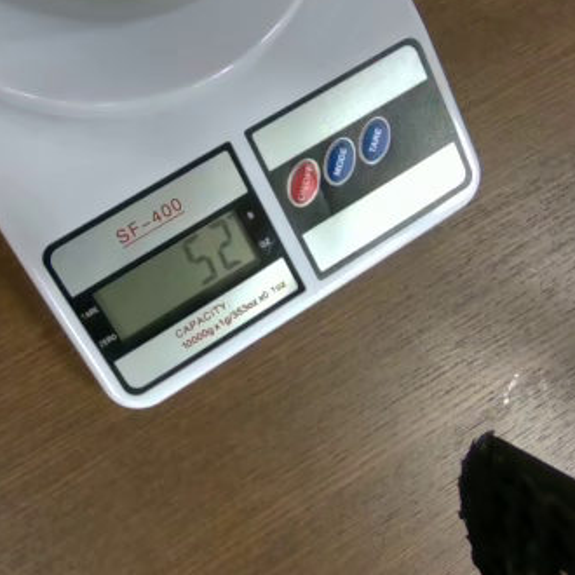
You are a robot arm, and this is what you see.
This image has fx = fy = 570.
Operator: Sideways move to line up with the display at x=208, y=258, please. Answer in cm.
Robot: 0.1 cm right
Operator: how far do I still have to push forward to be even with the display at x=208, y=258
Answer in cm.
Robot: roughly 9.3 cm
Operator: For the gripper to line up with the digital scale at x=199, y=124, what vertical move in the tool frame is needed? Answer in cm.
Robot: 3.4 cm up
Operator: Forward distance along the gripper's pointing direction, fingertips to the digital scale at x=199, y=124? Answer in cm.
Robot: roughly 10.5 cm
